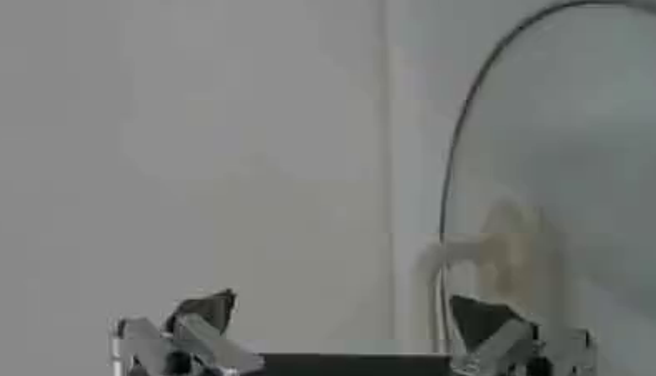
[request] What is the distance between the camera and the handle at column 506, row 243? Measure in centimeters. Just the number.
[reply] 30
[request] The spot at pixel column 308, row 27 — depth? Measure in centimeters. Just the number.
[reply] 49
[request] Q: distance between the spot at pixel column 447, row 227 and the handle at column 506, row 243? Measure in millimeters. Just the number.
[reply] 86
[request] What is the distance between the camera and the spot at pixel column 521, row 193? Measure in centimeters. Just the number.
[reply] 28
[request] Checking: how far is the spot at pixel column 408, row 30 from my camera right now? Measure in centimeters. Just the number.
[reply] 43
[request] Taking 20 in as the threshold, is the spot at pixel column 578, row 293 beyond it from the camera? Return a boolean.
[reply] false
